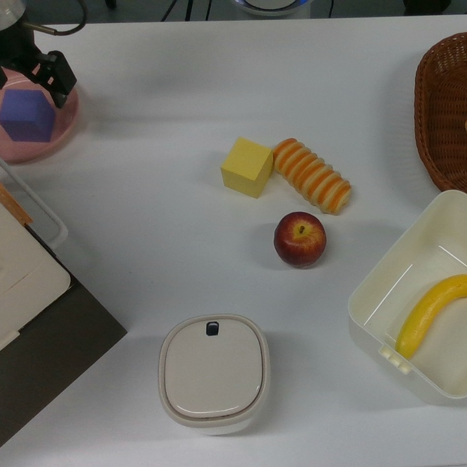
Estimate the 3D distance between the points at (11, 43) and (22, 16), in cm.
3.5
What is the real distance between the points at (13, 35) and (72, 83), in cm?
10.6
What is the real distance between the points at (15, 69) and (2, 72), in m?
0.092
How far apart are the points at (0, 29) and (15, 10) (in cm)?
3.5
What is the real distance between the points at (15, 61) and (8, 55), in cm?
3.3
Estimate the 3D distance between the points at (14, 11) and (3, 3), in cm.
2.2
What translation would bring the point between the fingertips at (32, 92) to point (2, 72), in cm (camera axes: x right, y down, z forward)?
-3.7, -2.5, -1.1
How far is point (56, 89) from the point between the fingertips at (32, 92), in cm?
7.3
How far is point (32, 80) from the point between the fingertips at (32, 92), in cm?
7.3
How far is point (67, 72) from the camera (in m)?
0.772
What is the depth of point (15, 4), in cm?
66.3
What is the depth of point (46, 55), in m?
0.745
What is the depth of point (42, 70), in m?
0.778
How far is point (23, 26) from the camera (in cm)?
70.3
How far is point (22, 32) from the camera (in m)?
0.705
